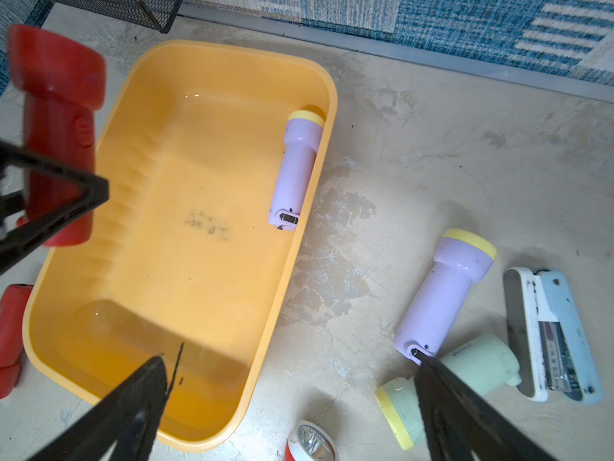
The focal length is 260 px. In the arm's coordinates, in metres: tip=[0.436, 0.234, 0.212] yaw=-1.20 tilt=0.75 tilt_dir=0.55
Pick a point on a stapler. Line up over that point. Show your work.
Stapler: pixel (550, 335)
Where the gripper would land: (322, 329)
Offset right in the image ≈ 0.201 m
Offset up in the image ≈ 0.003 m
Image right, in the arm's axes = (cos(yaw), sin(yaw)) = (cos(-1.20), sin(-1.20)) = (0.362, -0.932)
Image up, in the arm's axes = (-sin(yaw), cos(yaw)) = (0.932, 0.362)
Move = offset right · image right + offset up · image up = 0.201 · (0.362, -0.932) + 0.003 · (0.932, 0.362) = (0.076, -0.186) m
New position = tip + move = (0.436, 0.234) + (0.076, -0.186) = (0.512, 0.048) m
Distance to move = √(0.076² + (-0.186)²) = 0.201 m
Lined up to begin with (within 0.02 m)? 0.201 ≥ 0.02, so no
